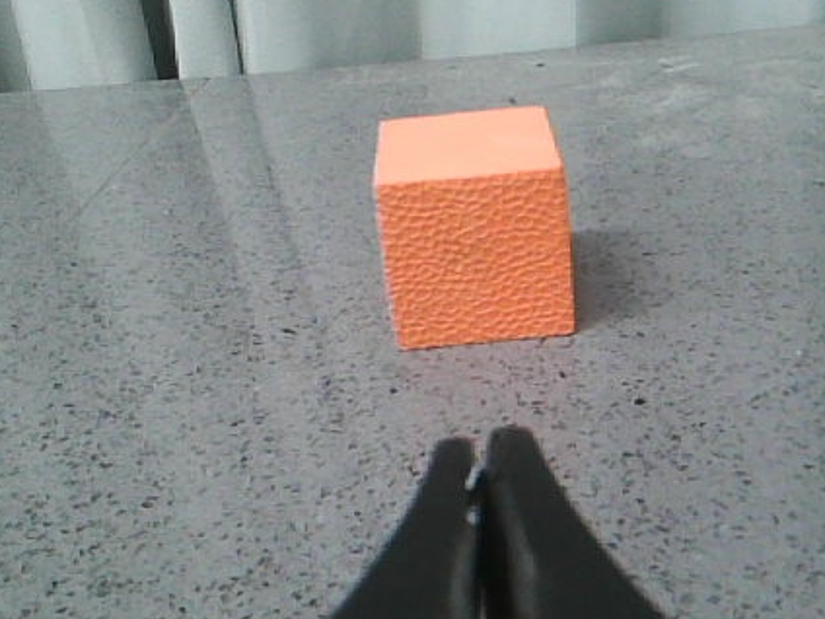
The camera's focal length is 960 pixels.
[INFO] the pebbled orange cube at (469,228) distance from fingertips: 184 millimetres
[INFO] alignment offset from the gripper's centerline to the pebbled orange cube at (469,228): 7 millimetres to the left, 29 millimetres down
